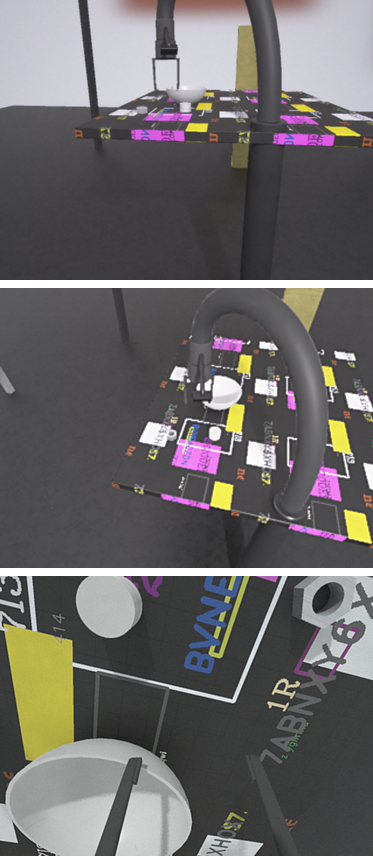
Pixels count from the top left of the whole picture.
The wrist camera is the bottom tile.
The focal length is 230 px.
Of the bowl at (86,795) and the cylinder at (108,604), the lower depth value goes to the cylinder.
Measured point to point, the cylinder at (108,604) and the nut at (334,604) are 15 cm apart.
The spot at pixel (295,830) and the nut at (334,604) differ in depth, and the closer of them is the nut at (334,604).
